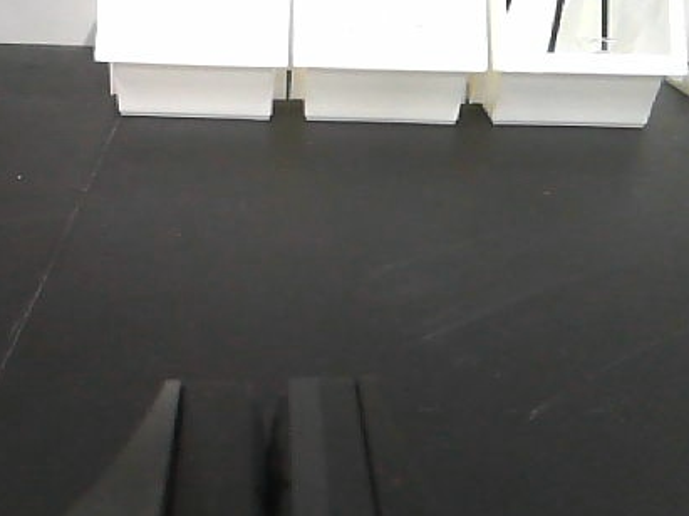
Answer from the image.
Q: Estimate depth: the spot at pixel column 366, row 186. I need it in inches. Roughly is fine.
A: The spot at pixel column 366, row 186 appears at a camera distance of 23 in.
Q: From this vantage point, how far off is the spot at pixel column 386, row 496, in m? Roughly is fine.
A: The camera is separated from the spot at pixel column 386, row 496 by 0.09 m.
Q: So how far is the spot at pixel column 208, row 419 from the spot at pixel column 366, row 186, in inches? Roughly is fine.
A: The spot at pixel column 366, row 186 lies at a distance from the spot at pixel column 208, row 419 of about 19 in.
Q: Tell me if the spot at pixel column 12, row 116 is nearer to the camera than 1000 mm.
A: Yep.
